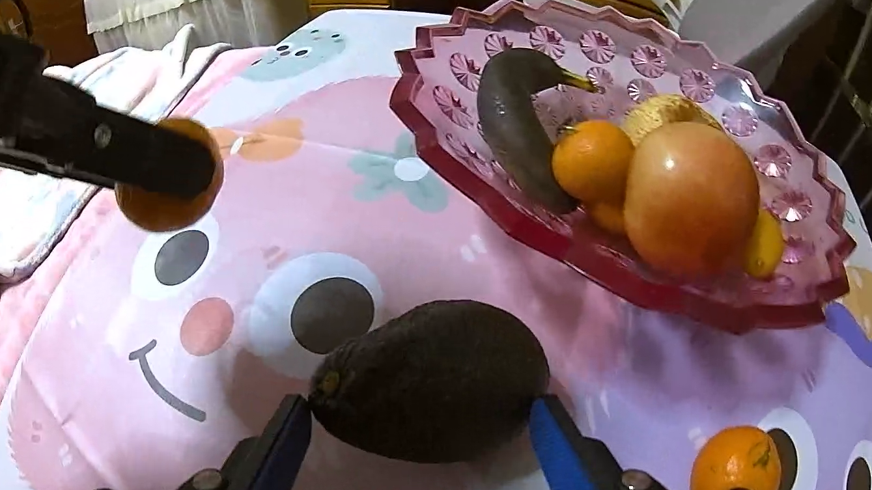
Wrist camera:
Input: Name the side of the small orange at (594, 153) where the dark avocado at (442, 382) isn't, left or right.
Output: right
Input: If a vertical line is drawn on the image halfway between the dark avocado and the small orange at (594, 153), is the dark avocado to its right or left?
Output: left
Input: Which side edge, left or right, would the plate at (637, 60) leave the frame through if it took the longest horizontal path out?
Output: left
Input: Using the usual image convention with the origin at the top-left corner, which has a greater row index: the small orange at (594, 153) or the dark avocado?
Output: the dark avocado
